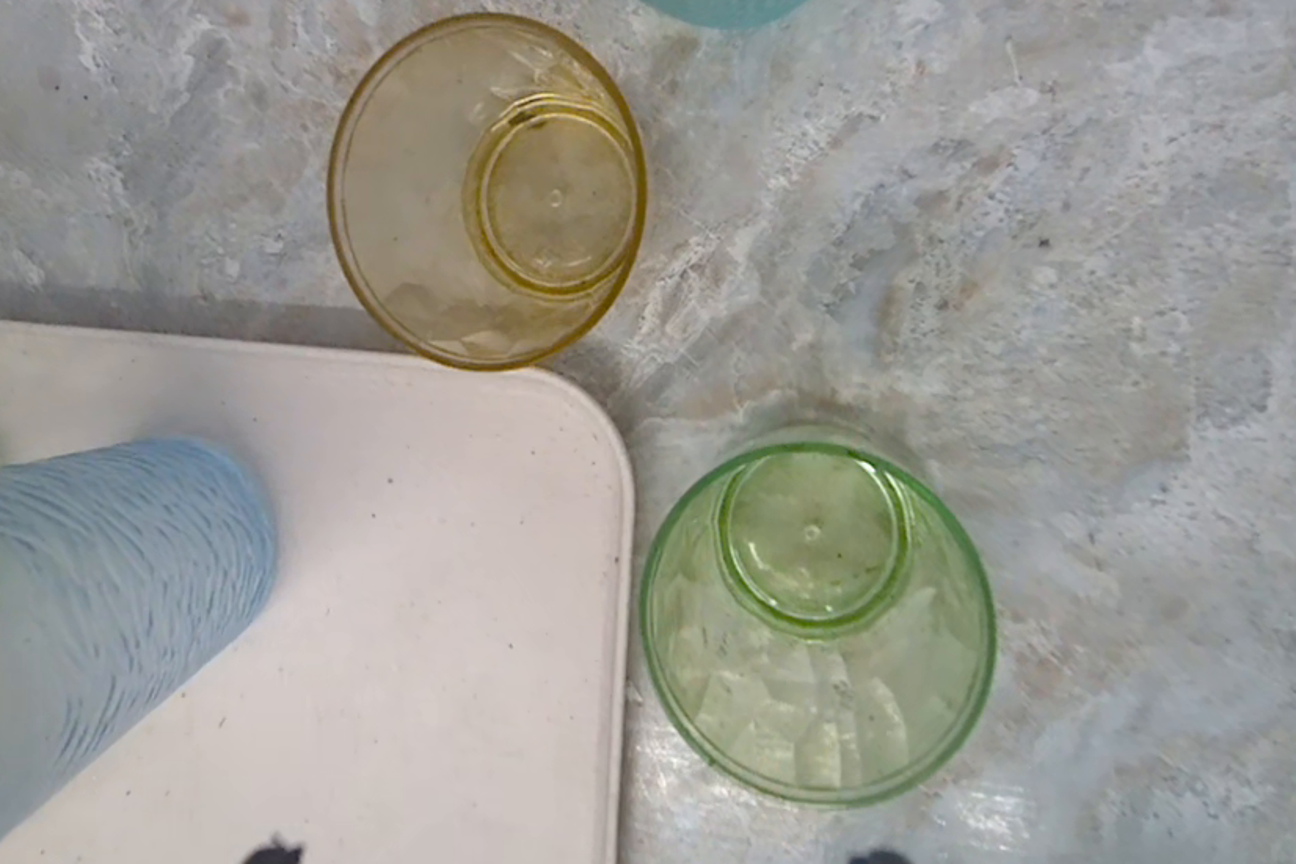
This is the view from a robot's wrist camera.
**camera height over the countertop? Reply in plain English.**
The camera is 307 mm above the countertop.

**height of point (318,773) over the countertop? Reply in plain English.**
Relative to the countertop, the height of point (318,773) is 0 mm.

